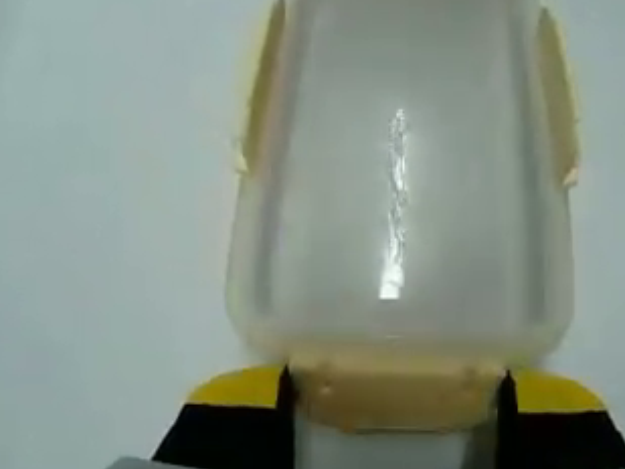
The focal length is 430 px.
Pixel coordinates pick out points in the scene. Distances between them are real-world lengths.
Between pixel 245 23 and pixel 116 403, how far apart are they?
0.17 meters

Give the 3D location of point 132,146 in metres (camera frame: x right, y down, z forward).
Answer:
(-0.081, -0.035, 0.175)

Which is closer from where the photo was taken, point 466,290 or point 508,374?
point 508,374

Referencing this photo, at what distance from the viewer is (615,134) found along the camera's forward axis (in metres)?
0.14

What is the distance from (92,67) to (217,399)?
0.599 ft

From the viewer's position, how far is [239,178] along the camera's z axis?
0.16 metres

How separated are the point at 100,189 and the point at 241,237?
7.5cm

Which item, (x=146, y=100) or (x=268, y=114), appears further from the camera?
(x=146, y=100)

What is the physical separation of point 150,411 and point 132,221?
7.5 centimetres

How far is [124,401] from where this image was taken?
15.0 cm

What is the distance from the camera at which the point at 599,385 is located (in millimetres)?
121

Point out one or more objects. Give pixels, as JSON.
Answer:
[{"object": "clear plastic container", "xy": [403, 158]}, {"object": "white table", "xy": [23, 176]}]

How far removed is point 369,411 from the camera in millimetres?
115

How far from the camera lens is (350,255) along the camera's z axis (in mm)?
133

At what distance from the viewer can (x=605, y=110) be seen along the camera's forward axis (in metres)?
0.14

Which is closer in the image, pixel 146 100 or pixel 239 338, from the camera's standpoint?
pixel 239 338

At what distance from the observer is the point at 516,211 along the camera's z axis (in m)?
0.13

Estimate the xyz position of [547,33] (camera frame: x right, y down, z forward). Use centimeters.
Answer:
(9.8, -8.5, 14.8)
